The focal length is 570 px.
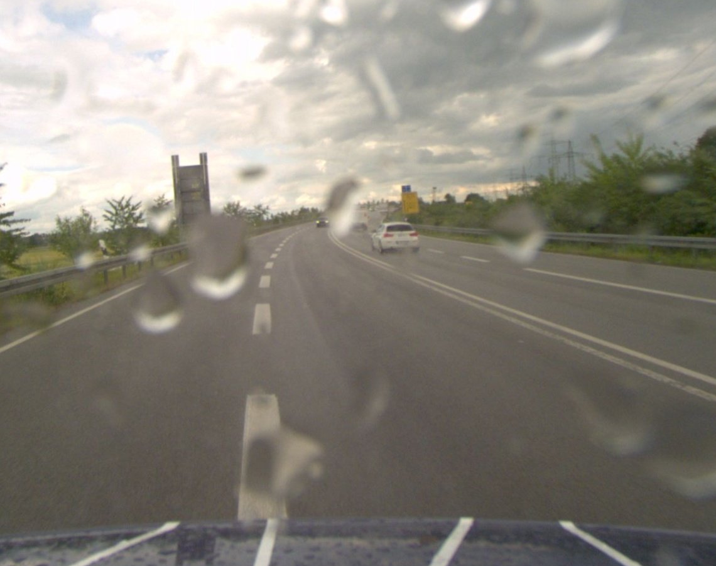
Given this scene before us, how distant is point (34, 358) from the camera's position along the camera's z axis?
699cm

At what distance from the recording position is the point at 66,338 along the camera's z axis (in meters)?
8.39

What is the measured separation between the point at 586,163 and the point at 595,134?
1.50 meters

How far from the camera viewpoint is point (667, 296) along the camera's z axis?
40.4 ft

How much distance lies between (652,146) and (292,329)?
29097 millimetres

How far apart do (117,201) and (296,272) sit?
2479 centimetres

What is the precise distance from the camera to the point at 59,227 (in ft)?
92.7

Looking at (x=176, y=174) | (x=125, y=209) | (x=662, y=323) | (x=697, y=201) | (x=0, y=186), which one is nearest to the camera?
(x=662, y=323)

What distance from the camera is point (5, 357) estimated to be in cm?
707

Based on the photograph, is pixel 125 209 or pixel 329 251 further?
pixel 125 209

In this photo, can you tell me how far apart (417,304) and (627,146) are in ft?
83.5

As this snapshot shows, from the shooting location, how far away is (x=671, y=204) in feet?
86.0

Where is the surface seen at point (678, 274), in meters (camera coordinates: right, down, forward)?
(8.11, -0.29, 16.40)

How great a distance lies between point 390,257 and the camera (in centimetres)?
2440

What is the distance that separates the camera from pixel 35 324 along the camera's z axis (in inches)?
370

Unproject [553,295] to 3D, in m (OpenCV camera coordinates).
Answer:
(3.90, 0.21, 12.69)

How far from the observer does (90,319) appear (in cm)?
996

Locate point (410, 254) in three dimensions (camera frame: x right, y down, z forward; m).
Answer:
(2.07, -1.28, 25.77)

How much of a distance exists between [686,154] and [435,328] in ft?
75.3

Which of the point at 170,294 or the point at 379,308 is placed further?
the point at 170,294

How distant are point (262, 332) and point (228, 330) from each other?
0.54 meters

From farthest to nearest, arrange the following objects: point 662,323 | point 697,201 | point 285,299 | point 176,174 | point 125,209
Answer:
point 176,174
point 125,209
point 697,201
point 285,299
point 662,323

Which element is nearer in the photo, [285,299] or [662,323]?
[662,323]
